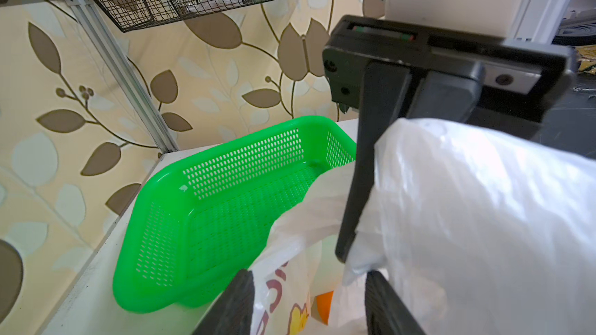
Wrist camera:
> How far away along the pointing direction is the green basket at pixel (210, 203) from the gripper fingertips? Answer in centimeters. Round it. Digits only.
32
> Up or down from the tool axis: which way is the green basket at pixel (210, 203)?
down
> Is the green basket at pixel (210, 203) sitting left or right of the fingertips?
left
